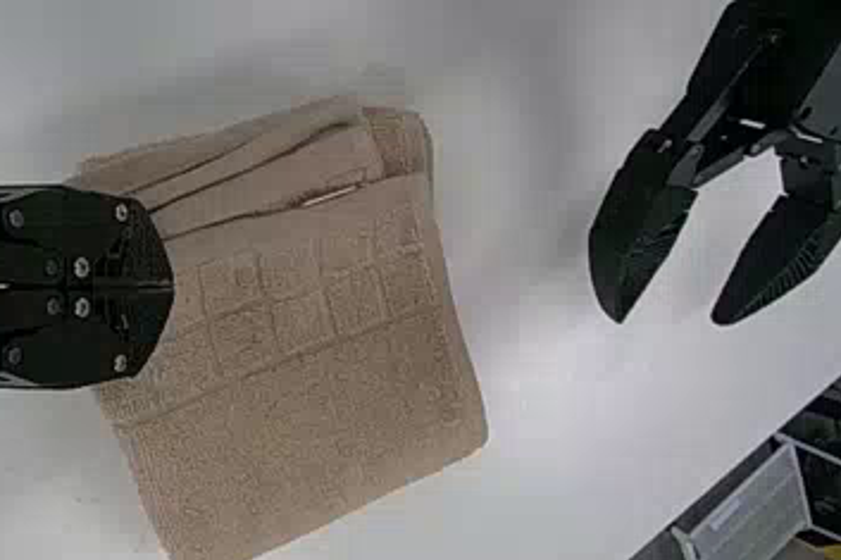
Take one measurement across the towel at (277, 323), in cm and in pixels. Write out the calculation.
Physical size ≈ 20.4 cm
Edge pixels: (228, 130), (328, 522)
Size in the image = sqrt((328 - 228)^2 + (522 - 130)^2) = 405 px
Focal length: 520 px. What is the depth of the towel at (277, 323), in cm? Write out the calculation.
Distance from the camera = focal length * physical size / size in the image = 520 * 20.4 / 405 = 26.2 cm
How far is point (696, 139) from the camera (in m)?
0.227
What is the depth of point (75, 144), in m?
0.234
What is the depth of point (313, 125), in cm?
25.0
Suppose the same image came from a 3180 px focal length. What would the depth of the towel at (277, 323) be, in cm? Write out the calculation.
Distance from the camera = focal length * physical size / size in the image = 3180 * 20.4 / 405 = 160.2 cm
